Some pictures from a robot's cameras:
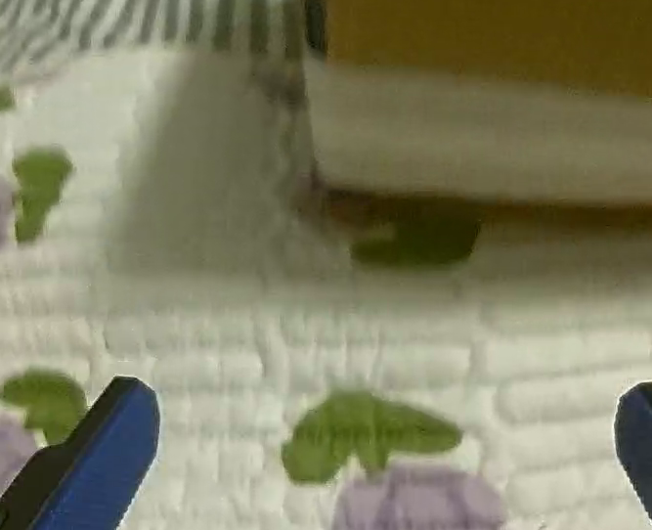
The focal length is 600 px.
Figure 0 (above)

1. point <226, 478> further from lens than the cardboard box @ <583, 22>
yes
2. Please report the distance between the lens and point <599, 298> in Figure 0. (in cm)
18.8
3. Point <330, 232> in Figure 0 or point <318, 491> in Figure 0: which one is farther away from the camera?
point <330, 232> in Figure 0
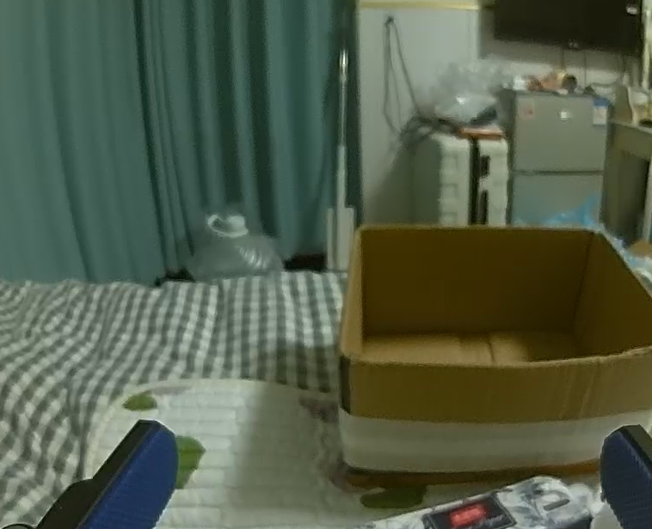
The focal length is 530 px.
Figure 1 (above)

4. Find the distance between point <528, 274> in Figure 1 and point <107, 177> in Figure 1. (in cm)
160.2
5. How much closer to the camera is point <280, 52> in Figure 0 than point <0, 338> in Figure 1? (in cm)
18.4
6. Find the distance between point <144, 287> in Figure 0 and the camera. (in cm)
20.1
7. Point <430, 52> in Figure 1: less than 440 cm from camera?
yes
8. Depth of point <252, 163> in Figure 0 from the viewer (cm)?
22.4
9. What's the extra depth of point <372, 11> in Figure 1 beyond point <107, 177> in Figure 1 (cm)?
25.7
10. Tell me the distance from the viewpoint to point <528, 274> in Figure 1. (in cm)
44.1
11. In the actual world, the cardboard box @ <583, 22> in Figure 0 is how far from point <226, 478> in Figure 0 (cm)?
15.5
